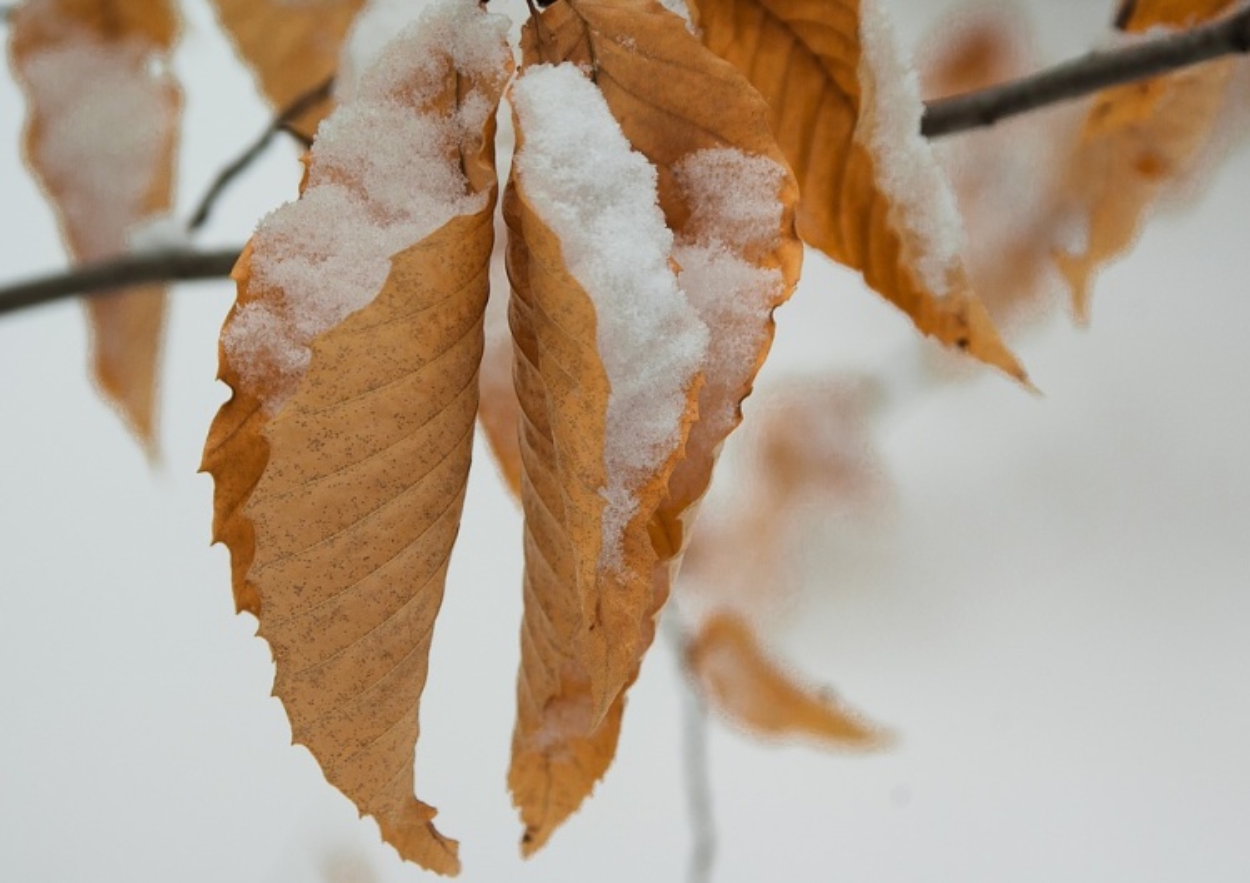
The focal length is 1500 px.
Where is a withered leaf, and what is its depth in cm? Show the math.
Position in the image: (569, 532)
Edge pixels: (519, 132), (544, 842)
Size in the image = √((544 − 519)² + (842 − 132)²) = 710 px
Physical size ≈ 8.8 cm
Distance = focal length × physical size / size in the image = 1500 × 8.8 / 710 = 18.6 cm
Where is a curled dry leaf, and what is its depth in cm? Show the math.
Position in the image: (584, 425)
Edge pixels: (530, 852), (590, 85)
Size in the image = √((590 − 530)² + (852 − 85)²) = 769 px
Physical size ≈ 8.9 cm
Distance = focal length × physical size / size in the image = 1500 × 8.9 / 769 = 17.4 cm
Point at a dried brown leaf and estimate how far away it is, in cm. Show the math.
Position in the image: (364, 487)
Edge pixels: (330, 780), (470, 7)
Size in the image = √((470 − 330)² + (780 − 7)²) = 786 px
Physical size ≈ 9.4 cm
Distance = focal length × physical size / size in the image = 1500 × 9.4 / 786 = 17.9 cm
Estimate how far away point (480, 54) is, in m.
0.19
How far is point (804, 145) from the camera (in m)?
0.23
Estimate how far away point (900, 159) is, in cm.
21.1
